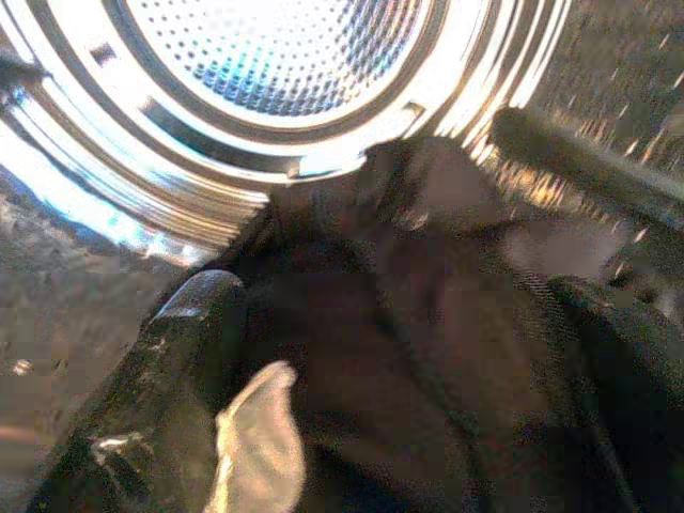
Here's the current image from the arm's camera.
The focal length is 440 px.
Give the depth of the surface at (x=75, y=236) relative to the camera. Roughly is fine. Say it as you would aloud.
Thirty-six centimetres
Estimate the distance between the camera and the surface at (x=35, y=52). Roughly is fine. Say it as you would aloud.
Forty centimetres
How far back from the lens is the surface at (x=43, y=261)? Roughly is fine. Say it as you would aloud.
Thirty-three centimetres
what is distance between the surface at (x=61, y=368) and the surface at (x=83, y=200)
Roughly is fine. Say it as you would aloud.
Seventeen centimetres
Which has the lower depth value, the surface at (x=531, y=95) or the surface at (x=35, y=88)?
The surface at (x=35, y=88)
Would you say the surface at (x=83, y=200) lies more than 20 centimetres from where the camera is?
Yes
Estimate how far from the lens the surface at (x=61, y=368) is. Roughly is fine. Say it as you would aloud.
Twenty-nine centimetres
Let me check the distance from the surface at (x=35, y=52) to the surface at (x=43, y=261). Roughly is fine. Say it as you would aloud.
Twenty-one centimetres
